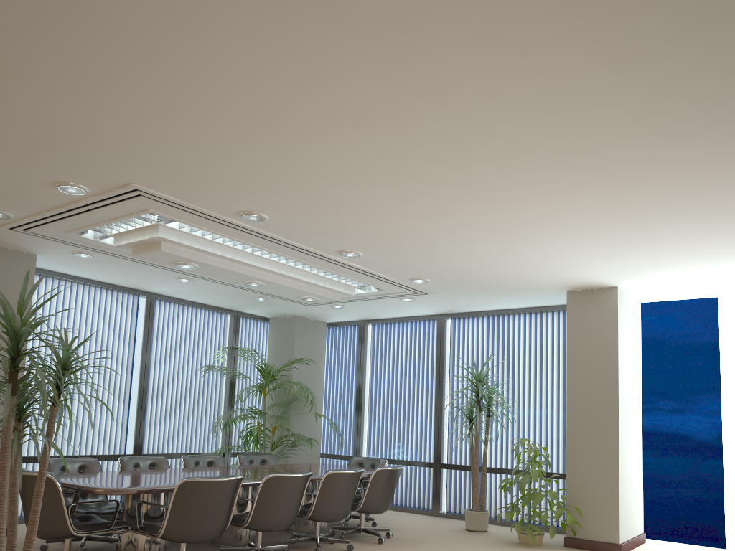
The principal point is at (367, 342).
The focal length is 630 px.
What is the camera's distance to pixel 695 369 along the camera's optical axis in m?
31.0

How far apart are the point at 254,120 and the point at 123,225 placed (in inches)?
110

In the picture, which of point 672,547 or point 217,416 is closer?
point 672,547

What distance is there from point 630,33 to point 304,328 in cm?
823

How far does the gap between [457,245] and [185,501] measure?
331 centimetres

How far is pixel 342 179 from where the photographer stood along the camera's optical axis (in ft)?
14.6

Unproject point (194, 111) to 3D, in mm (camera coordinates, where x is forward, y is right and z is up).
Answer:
(3550, -968, 1298)

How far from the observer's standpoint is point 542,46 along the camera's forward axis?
2.82 metres

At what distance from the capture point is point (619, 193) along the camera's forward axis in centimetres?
450

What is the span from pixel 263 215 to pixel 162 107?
181 centimetres

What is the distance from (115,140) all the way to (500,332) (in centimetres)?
644

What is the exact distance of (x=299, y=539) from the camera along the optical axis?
6.59m

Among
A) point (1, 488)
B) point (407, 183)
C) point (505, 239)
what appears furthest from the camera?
point (505, 239)

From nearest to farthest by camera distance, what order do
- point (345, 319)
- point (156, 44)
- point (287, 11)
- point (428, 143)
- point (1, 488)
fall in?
point (287, 11) < point (156, 44) < point (1, 488) < point (428, 143) < point (345, 319)

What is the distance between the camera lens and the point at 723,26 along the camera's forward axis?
8.62ft

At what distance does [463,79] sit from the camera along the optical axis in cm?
310

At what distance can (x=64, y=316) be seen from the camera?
8.04 m

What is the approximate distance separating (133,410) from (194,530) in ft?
13.5

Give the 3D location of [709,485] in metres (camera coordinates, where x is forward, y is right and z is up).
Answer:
(30.10, 16.26, -6.78)

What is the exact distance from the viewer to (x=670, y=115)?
3.38 metres

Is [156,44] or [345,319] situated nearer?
[156,44]

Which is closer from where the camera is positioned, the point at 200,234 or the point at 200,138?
the point at 200,138

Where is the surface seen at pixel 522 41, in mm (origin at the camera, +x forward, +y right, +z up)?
(2784, 684, 1324)
